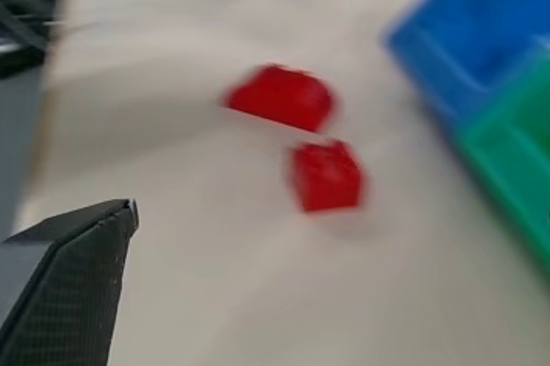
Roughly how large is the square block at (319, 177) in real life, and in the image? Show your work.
Physical size ~ 3.6 cm
Edge pixels: (289, 181), (361, 173)
Size in the image = sqrt((361 - 289)**2 + (181 - 173)**2) = 72 px
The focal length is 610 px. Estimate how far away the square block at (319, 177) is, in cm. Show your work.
Depth = focal length * physical size / size in the image = 610 * 3.6 / 72 = 30.5 cm
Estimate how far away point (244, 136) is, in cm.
34.0
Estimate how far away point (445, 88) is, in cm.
32.8
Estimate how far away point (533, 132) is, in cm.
30.0
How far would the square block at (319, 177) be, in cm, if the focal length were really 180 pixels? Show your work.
Depth = focal length * physical size / size in the image = 180 * 3.6 / 72 = 9.0 cm
